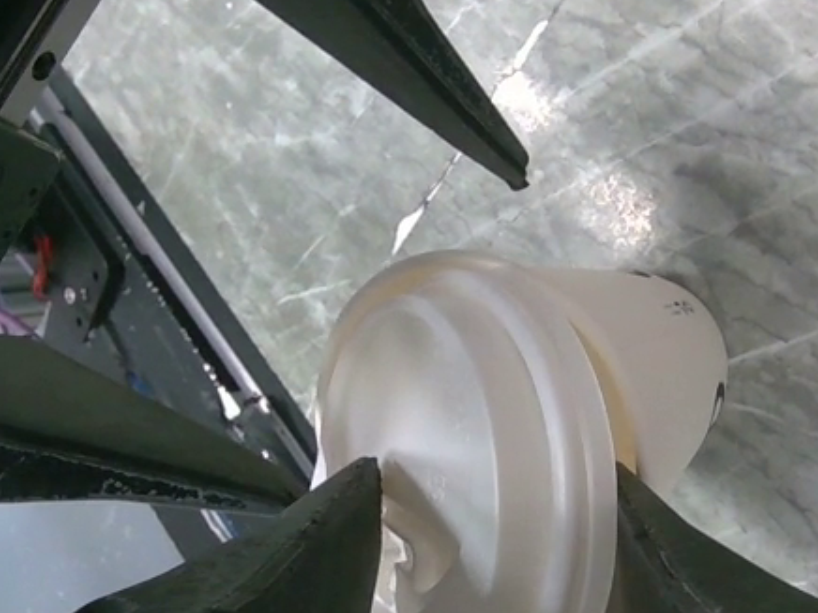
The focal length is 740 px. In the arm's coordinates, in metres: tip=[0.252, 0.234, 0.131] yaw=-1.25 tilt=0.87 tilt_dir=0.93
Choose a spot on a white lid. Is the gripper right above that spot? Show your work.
White lid: pixel (458, 379)
Where the gripper would land: (486, 475)
Error right in the image ~ 0.005 m, after correcting for the viewing angle (in raw pixels, the point is left of the landing spot)
Error up in the image ~ 0.022 m
Image right, in the arm's axes = (cos(yaw), sin(yaw)) = (cos(-1.25), sin(-1.25)) = (0.315, -0.949)
Image up, in the arm's axes = (-sin(yaw), cos(yaw)) = (0.949, 0.315)
Move = error right * image right + error up * image up = 0.005 * (0.315, -0.949) + 0.022 * (0.949, 0.315) = (0.022, 0.002) m
Target = tip + move = (0.252, 0.234) + (0.022, 0.002) = (0.274, 0.236) m
Distance to move = sqrt(0.022**2 + 0.002**2) = 0.022 m
Lined up (within 0.02 m)? 0.022 >= 0.02, so no
